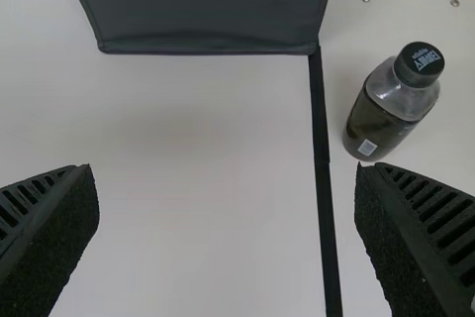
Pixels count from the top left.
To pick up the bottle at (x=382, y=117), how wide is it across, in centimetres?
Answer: approx. 6.5 centimetres
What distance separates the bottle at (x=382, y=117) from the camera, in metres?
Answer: approx. 0.379 metres
